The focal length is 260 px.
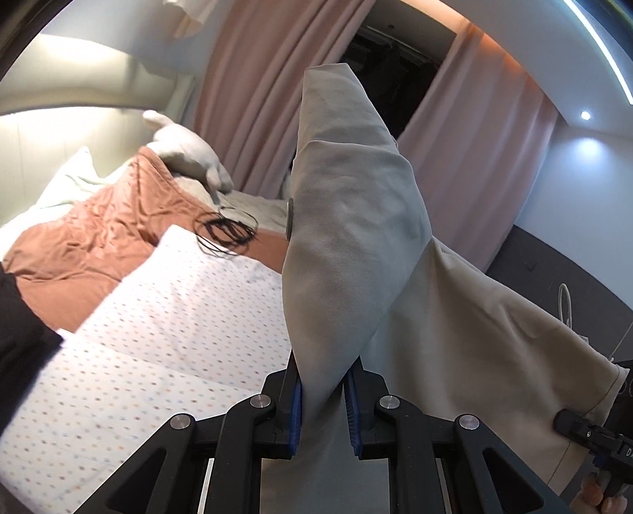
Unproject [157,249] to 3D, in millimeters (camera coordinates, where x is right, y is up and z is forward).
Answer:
(-507, 36, 737)

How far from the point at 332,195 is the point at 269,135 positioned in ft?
5.211

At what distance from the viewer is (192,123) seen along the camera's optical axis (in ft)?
4.713

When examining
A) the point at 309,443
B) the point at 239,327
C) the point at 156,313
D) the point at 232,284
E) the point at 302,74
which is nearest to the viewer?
the point at 309,443

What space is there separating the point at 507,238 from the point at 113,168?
108.12 inches

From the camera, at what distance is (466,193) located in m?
1.624

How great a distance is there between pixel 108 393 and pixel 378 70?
227.3 centimetres

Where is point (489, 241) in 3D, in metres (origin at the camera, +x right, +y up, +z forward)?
(1.354, 0.153, 1.753)

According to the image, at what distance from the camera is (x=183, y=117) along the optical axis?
1.412m

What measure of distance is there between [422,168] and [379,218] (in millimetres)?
1702

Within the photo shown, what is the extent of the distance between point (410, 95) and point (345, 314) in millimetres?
2077

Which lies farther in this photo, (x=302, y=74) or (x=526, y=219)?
(x=526, y=219)

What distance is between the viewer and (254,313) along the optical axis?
27.94 inches

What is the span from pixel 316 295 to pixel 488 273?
2348 millimetres

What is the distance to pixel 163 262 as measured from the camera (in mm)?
716

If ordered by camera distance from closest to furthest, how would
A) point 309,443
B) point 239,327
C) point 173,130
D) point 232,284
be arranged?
1. point 309,443
2. point 239,327
3. point 232,284
4. point 173,130

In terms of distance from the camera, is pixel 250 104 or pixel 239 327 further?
pixel 250 104

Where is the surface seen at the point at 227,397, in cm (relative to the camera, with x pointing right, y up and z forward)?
(-17.2, -26.3, 43.1)

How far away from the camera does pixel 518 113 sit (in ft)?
4.405

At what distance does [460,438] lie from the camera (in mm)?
52

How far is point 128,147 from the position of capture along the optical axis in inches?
38.07

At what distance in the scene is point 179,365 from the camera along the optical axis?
0.451 metres

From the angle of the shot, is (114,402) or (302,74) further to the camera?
(302,74)
